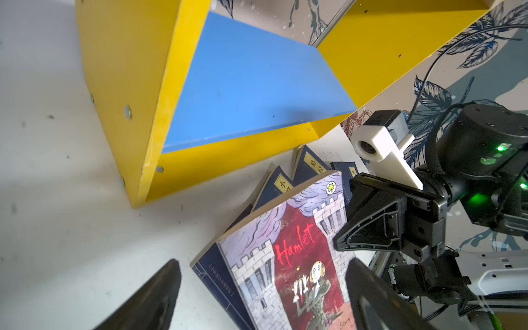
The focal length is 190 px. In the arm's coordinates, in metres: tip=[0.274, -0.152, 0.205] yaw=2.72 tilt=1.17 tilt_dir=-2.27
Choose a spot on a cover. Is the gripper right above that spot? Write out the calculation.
Cover: at (286, 265)
Going straight down, the gripper lands at: (174, 290)
Error right in the image ~ 0.066 m
Error up in the image ~ 0.013 m
Image right, in the arm's axes = (cos(yaw), sin(yaw)) = (cos(2.72), sin(2.72)) = (-0.912, 0.409)
Image up, in the arm's axes = (-sin(yaw), cos(yaw)) = (-0.409, -0.912)
Move = error right * image right + error up * image up = 0.066 * (-0.912, 0.409) + 0.013 * (-0.409, -0.912) = (-0.066, 0.015) m
Target = tip + move = (0.274, -0.152) + (-0.066, 0.015) = (0.208, -0.137) m
Length of the move = sqrt((-0.066)**2 + 0.015**2) = 0.068 m
Lined up (within 0.02 m)? 0.068 >= 0.02, so no
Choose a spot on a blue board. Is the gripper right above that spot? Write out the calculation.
Blue board: at (263, 83)
Going straight down, the gripper lands at: (174, 290)
Error right in the image ~ 0.034 m
Error up in the image ~ 0.238 m
Image right, in the arm's axes = (cos(yaw), sin(yaw)) = (cos(2.72), sin(2.72)) = (-0.912, 0.409)
Image up, in the arm's axes = (-sin(yaw), cos(yaw)) = (-0.409, -0.912)
Move = error right * image right + error up * image up = 0.034 * (-0.912, 0.409) + 0.238 * (-0.409, -0.912) = (-0.128, -0.203) m
Target = tip + move = (0.274, -0.152) + (-0.128, -0.203) = (0.146, -0.355) m
Length of the move = sqrt((-0.128)**2 + (-0.203)**2) = 0.240 m
Lined up (within 0.02 m)? 0.240 >= 0.02, so no
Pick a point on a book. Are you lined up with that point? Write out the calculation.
Book: at (308, 166)
Going straight down, the gripper lands at: (174, 290)
Error right in the image ~ 0.259 m
Error up in the image ~ 0.251 m
Image right, in the arm's axes = (cos(yaw), sin(yaw)) = (cos(2.72), sin(2.72)) = (-0.912, 0.409)
Image up, in the arm's axes = (-sin(yaw), cos(yaw)) = (-0.409, -0.912)
Move = error right * image right + error up * image up = 0.259 * (-0.912, 0.409) + 0.251 * (-0.409, -0.912) = (-0.339, -0.123) m
Target = tip + move = (0.274, -0.152) + (-0.339, -0.123) = (-0.065, -0.275) m
Length of the move = sqrt((-0.339)**2 + (-0.123)**2) = 0.361 m
Lined up (within 0.02 m)? 0.361 >= 0.02, so no
